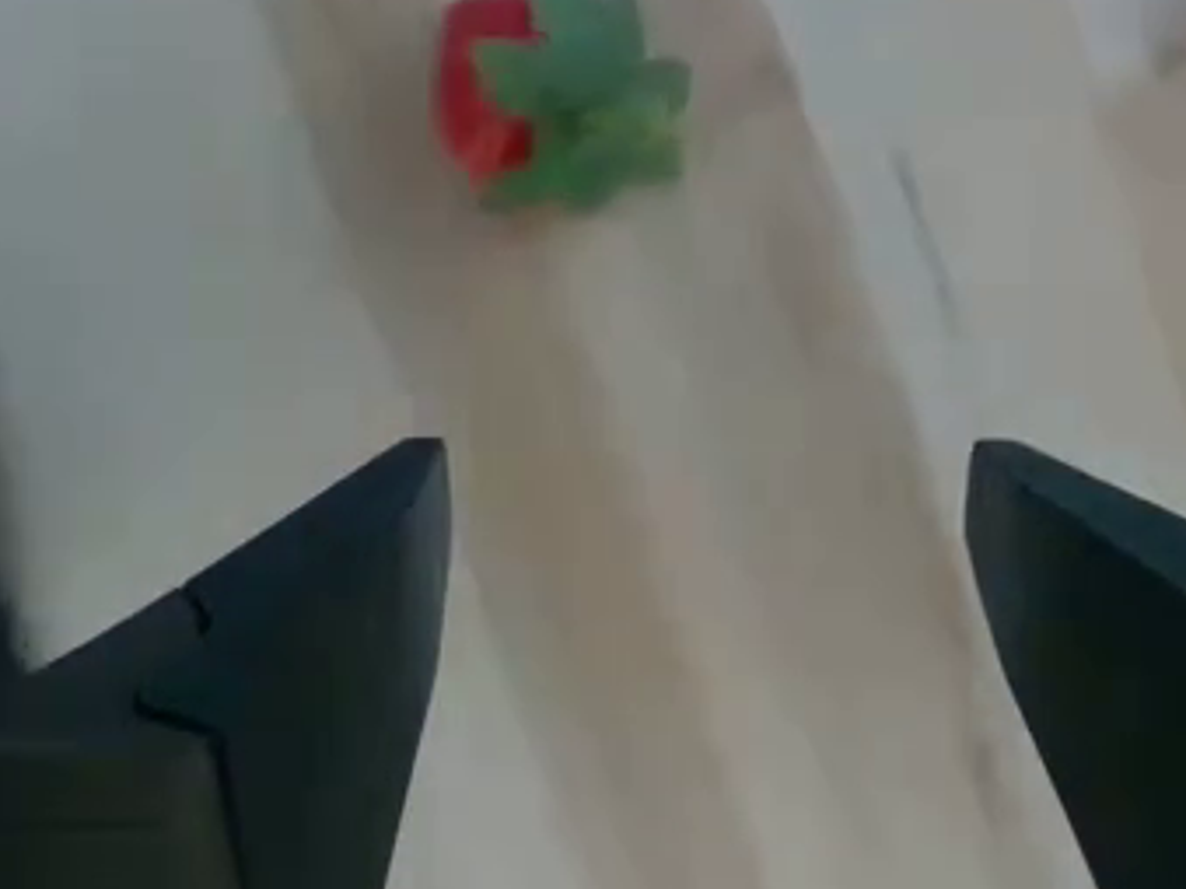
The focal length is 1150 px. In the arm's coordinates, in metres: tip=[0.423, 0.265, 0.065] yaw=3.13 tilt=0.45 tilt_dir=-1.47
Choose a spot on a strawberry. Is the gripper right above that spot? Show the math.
Strawberry: at (561, 103)
Going straight down, the gripper lands at: (727, 458)
Error right in the image ≈ -0.023 m
Error up in the image ≈ 0.048 m
Image right, in the arm's axes = (cos(yaw), sin(yaw)) = (cos(3.13), sin(3.13)) = (-1.000, 0.012)
Image up, in the arm's axes = (-sin(yaw), cos(yaw)) = (-0.012, -1.000)
Move = error right × image right + error up × image up = -0.023 × (-1.000, 0.012) + 0.048 × (-0.012, -1.000) = (0.022, -0.048) m
Goal = tip + move = (0.423, 0.265) + (0.022, -0.048) = (0.445, 0.217) m
Length of the move = √(0.022² + (-0.048)²) = 0.053 m
Lined up (within 0.02 m)? 0.053 ≥ 0.02, so no
